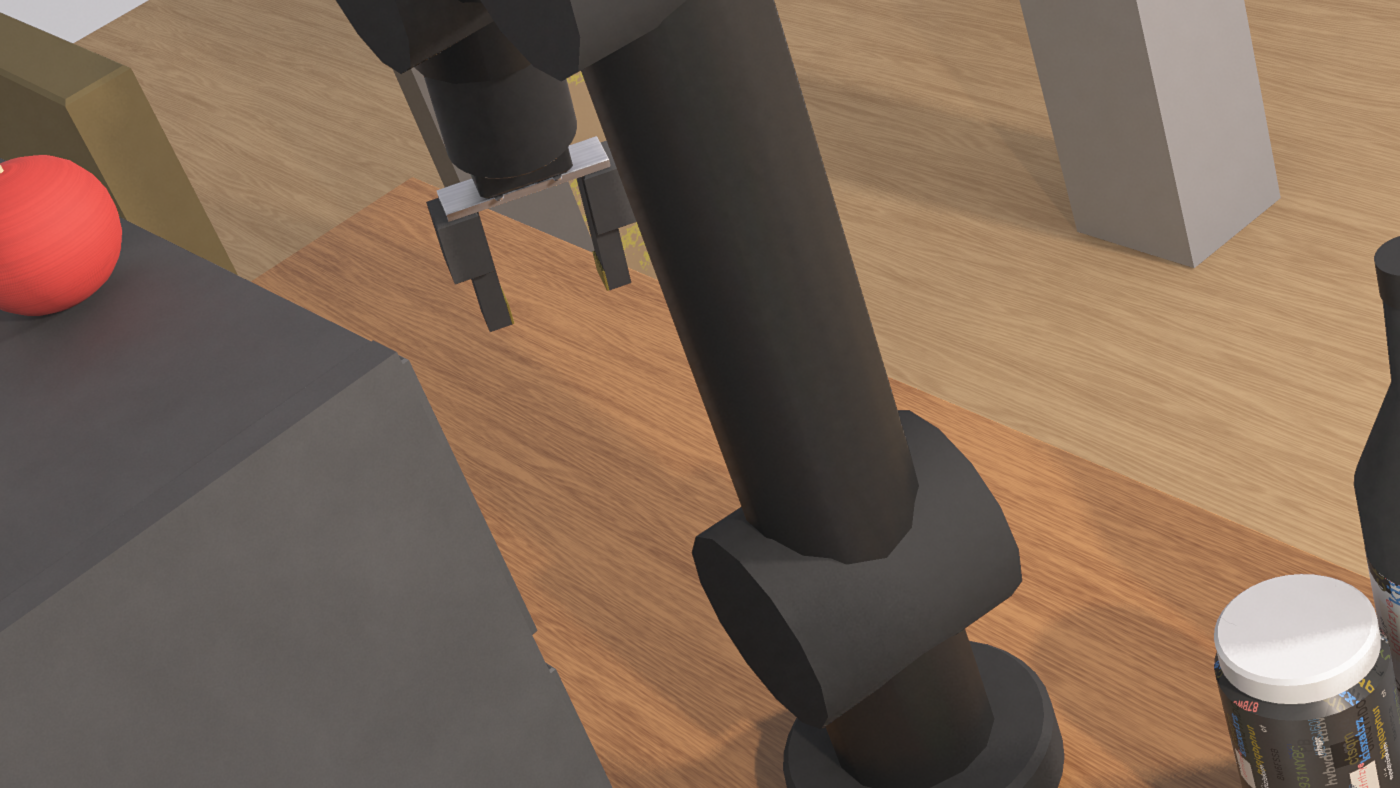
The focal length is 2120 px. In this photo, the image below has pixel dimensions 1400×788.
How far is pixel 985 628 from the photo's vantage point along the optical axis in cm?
120.1

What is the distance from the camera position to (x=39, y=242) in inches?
30.35

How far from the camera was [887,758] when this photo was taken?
1.06 meters

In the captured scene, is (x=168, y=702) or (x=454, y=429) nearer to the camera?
(x=168, y=702)

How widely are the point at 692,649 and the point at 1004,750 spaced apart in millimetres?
251

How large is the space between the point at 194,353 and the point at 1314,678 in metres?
0.48

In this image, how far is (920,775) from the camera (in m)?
1.06

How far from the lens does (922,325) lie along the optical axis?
296.3 cm

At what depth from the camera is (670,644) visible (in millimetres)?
1275

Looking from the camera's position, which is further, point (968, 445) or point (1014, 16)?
point (1014, 16)

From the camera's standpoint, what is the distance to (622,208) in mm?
1199

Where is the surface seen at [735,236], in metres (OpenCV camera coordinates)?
(0.015, -0.065, 0.877)

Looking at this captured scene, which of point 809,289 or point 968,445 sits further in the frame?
point 968,445

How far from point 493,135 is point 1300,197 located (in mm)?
2047

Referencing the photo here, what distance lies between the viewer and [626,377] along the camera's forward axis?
5.017ft

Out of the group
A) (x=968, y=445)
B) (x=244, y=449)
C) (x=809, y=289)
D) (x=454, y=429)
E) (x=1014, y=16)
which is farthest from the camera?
(x=1014, y=16)

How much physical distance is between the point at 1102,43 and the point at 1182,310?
36.7 cm

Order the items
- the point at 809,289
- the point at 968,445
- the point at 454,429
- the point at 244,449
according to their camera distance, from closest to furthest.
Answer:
the point at 244,449 → the point at 809,289 → the point at 968,445 → the point at 454,429

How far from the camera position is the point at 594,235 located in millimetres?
1216

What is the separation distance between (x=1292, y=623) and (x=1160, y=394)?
178.0 cm

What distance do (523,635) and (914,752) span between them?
0.34 metres

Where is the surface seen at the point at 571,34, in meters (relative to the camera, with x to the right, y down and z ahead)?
(-0.048, -0.134, 0.793)

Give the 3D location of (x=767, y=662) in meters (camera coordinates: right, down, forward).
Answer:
(0.033, 0.131, 1.039)
